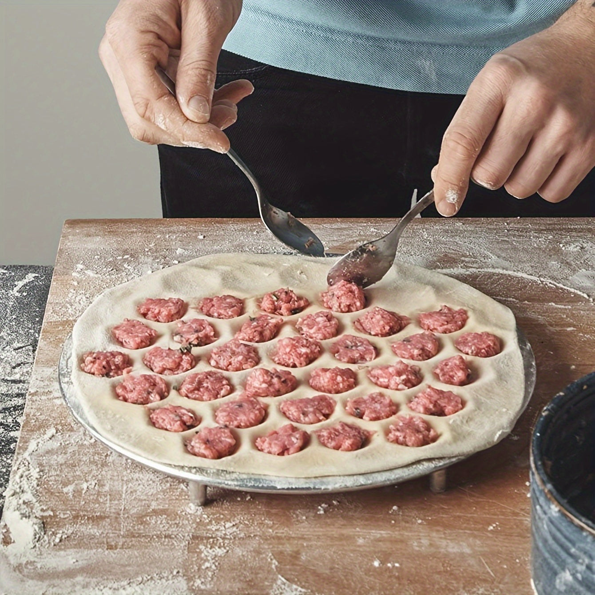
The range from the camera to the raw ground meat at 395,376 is 647 mm.
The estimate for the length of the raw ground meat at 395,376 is 27 mm.
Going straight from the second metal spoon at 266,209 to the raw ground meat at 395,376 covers 156 mm.
